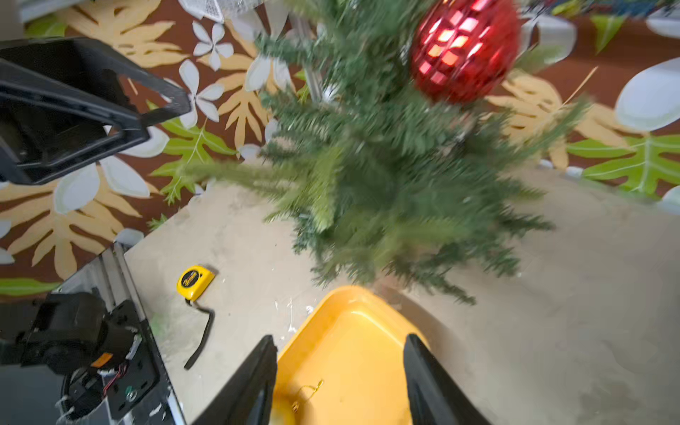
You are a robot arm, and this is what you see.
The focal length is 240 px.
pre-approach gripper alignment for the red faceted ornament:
6.0 cm right and 10.5 cm up
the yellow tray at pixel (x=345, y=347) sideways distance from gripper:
0.9 cm right
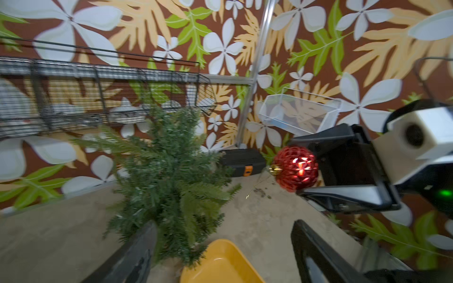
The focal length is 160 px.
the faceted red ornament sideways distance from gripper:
8.0 cm right
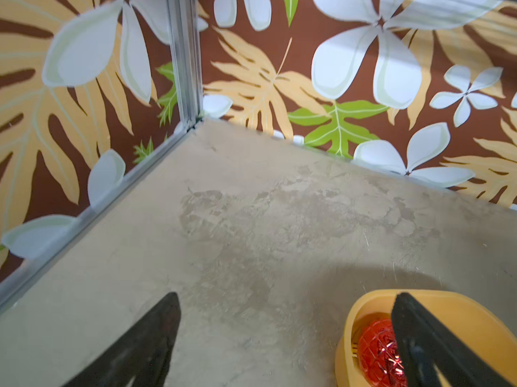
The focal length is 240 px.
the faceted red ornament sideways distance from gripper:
7.8 cm right
